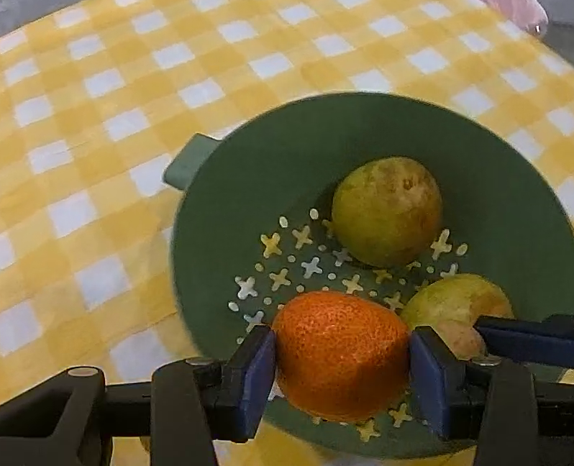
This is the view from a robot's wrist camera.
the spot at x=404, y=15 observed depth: 46.8 cm.
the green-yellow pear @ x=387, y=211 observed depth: 27.1 cm.
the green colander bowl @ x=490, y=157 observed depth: 28.1 cm.
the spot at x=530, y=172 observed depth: 26.5 cm.
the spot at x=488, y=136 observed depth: 27.8 cm.
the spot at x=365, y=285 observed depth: 31.5 cm.
